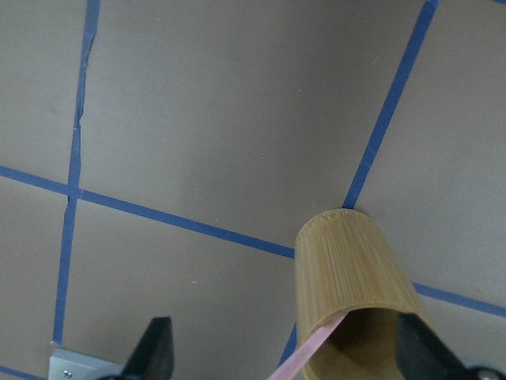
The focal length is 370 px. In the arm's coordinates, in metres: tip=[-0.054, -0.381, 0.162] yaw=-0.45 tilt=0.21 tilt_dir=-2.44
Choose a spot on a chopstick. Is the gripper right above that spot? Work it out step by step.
Chopstick: pixel (304, 357)
Where the gripper would land: (284, 201)
Error right in the picture ~ 0.011 m
Error up in the picture ~ -0.026 m
Picture right, in the arm's axes = (cos(yaw), sin(yaw)) = (cos(-0.45), sin(-0.45)) = (0.900, -0.435)
Picture up, in the arm's axes = (-sin(yaw), cos(yaw)) = (0.435, 0.900)
Move = error right * picture right + error up * picture up = 0.011 * (0.900, -0.435) + (-0.026) * (0.435, 0.900) = (-0.001, -0.028) m
Target = tip + move = (-0.054, -0.381) + (-0.001, -0.028) = (-0.055, -0.409) m
Length of the move = sqrt((-0.001)**2 + (-0.028)**2) = 0.028 m
Lined up (within 0.02 m)? 0.028 >= 0.02, so no
